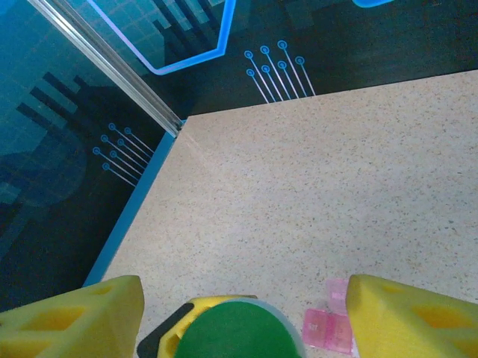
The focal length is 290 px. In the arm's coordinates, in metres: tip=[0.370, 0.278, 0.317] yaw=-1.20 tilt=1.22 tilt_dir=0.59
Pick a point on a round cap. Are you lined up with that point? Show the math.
Round cap: at (235, 335)
Spot straight below the gripper: (248, 293)
Error right in the image ≈ -0.004 m
Error up in the image ≈ -0.012 m
Image right, in the arm's axes = (cos(yaw), sin(yaw)) = (cos(-1.20), sin(-1.20)) = (0.362, -0.932)
Image up, in the arm's axes = (-sin(yaw), cos(yaw)) = (0.932, 0.362)
Move = error right × image right + error up × image up = -0.004 × (0.362, -0.932) + (-0.012) × (0.932, 0.362) = (-0.013, -0.001) m
Goal = tip + move = (0.370, 0.278) + (-0.013, -0.001) = (0.357, 0.277) m
Length of the move = √((-0.013)² + (-0.001)²) = 0.013 m
Lined up (within 0.02 m)? 0.013 < 0.02, so yes
